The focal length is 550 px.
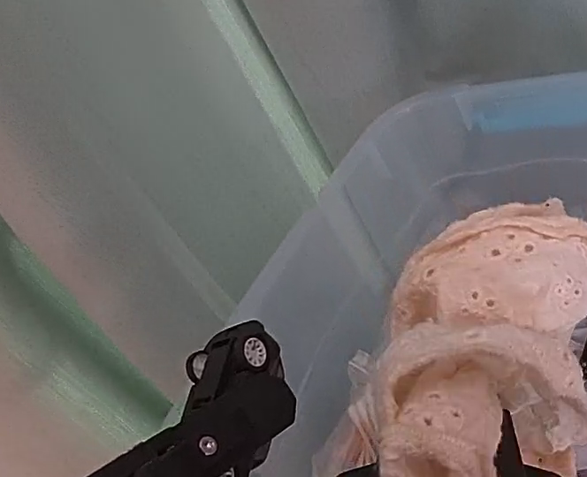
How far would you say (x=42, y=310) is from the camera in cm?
31.7

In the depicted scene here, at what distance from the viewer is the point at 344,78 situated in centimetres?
39.3

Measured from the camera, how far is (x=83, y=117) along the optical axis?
325 millimetres

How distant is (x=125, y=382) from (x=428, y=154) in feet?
0.862

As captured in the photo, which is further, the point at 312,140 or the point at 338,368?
the point at 312,140

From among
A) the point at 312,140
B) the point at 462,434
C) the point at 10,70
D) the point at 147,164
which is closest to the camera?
the point at 462,434

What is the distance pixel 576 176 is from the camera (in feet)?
1.017

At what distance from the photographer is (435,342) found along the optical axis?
0.108 metres

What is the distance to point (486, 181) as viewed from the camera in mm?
353

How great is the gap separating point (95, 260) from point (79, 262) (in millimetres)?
12

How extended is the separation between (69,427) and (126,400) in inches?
1.86

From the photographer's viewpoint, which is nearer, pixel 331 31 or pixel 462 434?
pixel 462 434

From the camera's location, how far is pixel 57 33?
30.5 centimetres

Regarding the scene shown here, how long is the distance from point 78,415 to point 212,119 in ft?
0.737

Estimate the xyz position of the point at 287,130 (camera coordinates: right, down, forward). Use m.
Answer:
(-0.007, -0.084, 0.422)

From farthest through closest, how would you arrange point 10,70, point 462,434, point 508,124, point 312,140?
point 312,140 > point 508,124 > point 10,70 > point 462,434

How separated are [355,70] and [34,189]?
0.236m

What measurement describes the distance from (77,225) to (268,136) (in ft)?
0.525

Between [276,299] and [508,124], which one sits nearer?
[276,299]

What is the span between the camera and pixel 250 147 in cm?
40.9

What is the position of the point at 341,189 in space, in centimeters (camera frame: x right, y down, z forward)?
(2.8, -2.9, 32.3)

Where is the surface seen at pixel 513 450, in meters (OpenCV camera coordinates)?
(0.039, 0.039, 0.089)

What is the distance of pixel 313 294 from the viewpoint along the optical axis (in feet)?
0.995
